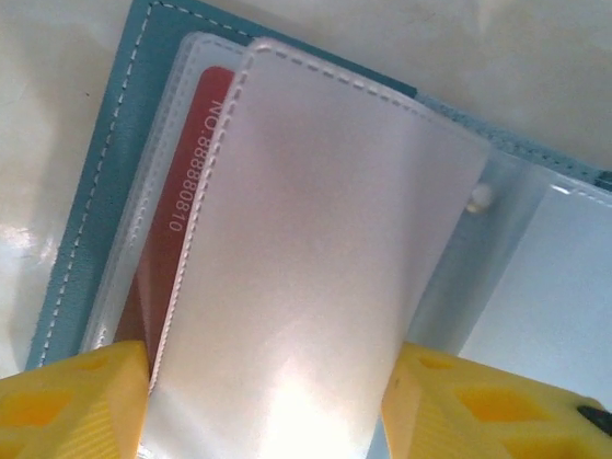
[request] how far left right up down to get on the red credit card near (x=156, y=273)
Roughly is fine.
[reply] Left 0.02 m, up 0.02 m.
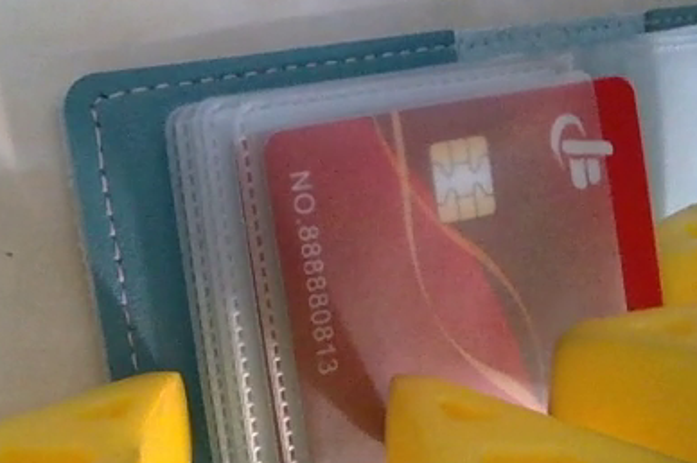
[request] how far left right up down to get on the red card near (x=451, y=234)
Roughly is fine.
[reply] Right 0.02 m, up 0.02 m.
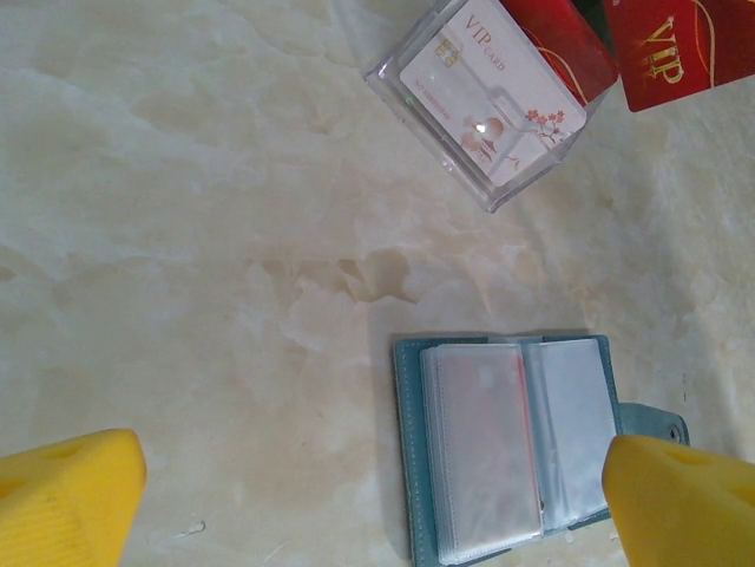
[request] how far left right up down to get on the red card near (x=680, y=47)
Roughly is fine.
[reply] Right 0.14 m, up 0.08 m.
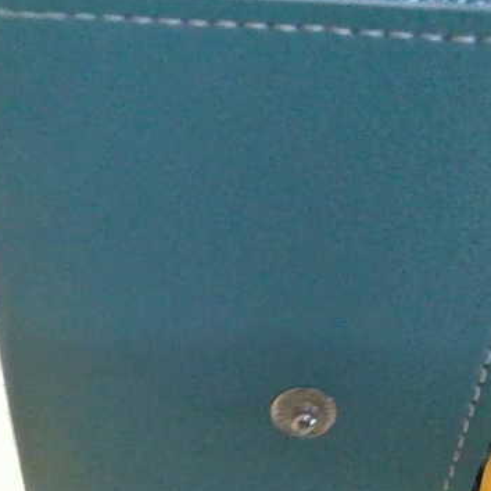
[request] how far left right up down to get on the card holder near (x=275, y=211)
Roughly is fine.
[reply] Right 0.01 m, up 0.05 m.
